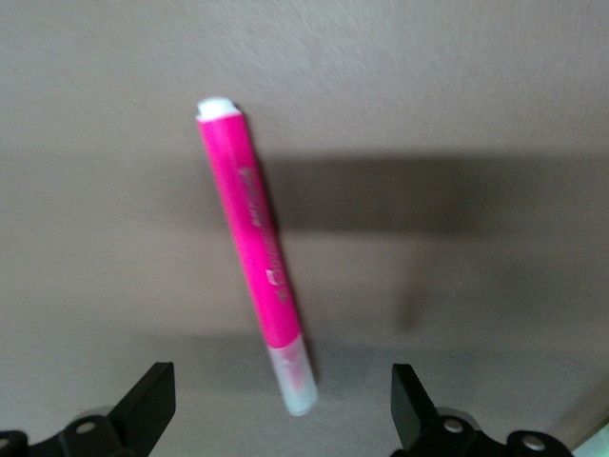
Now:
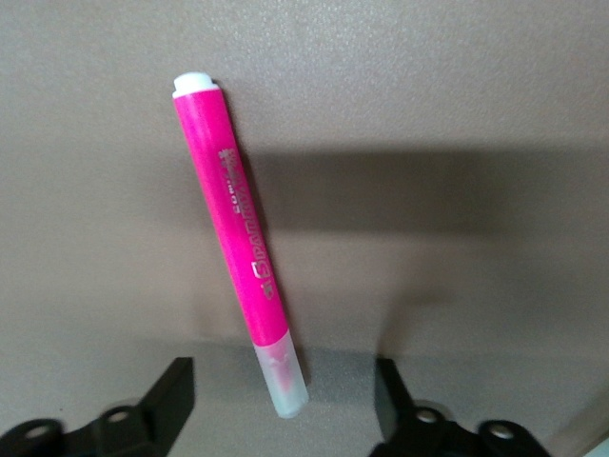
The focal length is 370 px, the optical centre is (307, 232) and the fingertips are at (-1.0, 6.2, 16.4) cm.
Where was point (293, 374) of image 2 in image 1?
[304, 374]
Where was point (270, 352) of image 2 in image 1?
[283, 354]
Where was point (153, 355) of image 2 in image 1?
[158, 351]
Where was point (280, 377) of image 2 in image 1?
[292, 377]
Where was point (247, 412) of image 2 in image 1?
[258, 410]
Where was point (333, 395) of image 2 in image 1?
[341, 394]
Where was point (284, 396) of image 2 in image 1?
[295, 395]
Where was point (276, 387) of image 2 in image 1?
[288, 386]
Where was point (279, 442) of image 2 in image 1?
[289, 439]
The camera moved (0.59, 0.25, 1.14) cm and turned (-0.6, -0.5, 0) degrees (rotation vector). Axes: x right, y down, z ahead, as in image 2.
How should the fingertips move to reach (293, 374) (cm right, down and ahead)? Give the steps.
Match in image 1: (304, 374)
Lens distortion: small
Without the rotation = (304, 374) rotated by (0.6, 0.5, 0) degrees = (307, 370)
Disparity in x = 307 - 293 = 14 px
Pixels from centre = 307 - 307 = 0 px
Depth = (focal length * move right - pixels from centre * move ahead) / disparity = (370 * 0.59 - 0 * 1.14) / 14 = (218.3 - 0) / 14 = 218.3 / 14 = 15.6 cm
Right of the camera = (x - centre x) * depth / focal length = (293 - 307) * 15.6 / 370 = -0.6 cm
Down from the camera = (y - centre y) * depth / focal length = (374 - 232) * 15.6 / 370 = 6.0 cm
From the fingertips = (right, down, depth) - fingertips = (-0.6, 6.0, 15.6) - (-1.0, 6.2, 16.4) = (0.4, -0.2, -0.8) cm
If I closed now, would that point be between the fingertips? yes
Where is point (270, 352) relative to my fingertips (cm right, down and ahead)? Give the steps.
Match in image 1: (283, 354)
Lens distortion: small
Without the rotation = (283, 354) rotated by (0.6, 0.5, 0) degrees = (286, 350)
Disparity in x = 286 - 270 = 16 px
Pixels from centre = 286 - 307 = -21 px
Depth = (focal length * move right - pixels from centre * move ahead) / disparity = (370 * 0.59 - (-21) * 1.14) / 16 = (218.3 - (-23.94)) / 16 = 242.24 / 16 = 15.1 cm
Right of the camera = (x - centre x) * depth / focal length = (270 - 307) * 15.1 / 370 = -1.5 cm
Down from the camera = (y - centre y) * depth / focal length = (352 - 232) * 15.1 / 370 = 4.9 cm
From the fingertips = (right, down, depth) - fingertips = (-1.5, 4.9, 15.1) - (-1.0, 6.2, 16.4) = (-0.5, -1.3, -1.3) cm
If I closed now, would that point be between the fingertips? maybe
